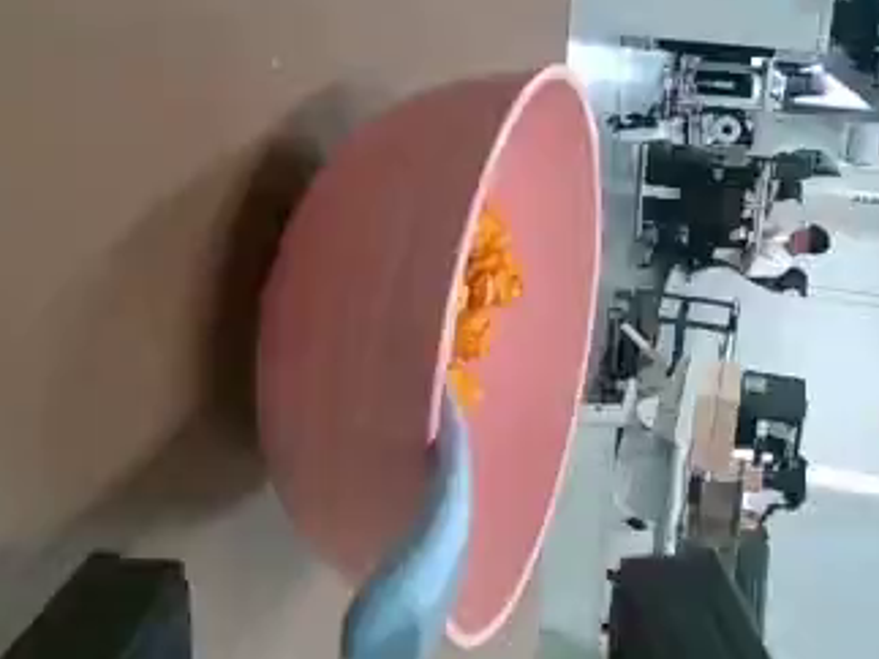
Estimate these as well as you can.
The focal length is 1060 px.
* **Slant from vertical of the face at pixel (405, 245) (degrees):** 20
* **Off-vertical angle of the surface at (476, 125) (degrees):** 19
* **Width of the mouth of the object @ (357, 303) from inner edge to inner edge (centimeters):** 13
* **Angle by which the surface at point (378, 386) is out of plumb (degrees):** 17
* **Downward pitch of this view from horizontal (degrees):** 17
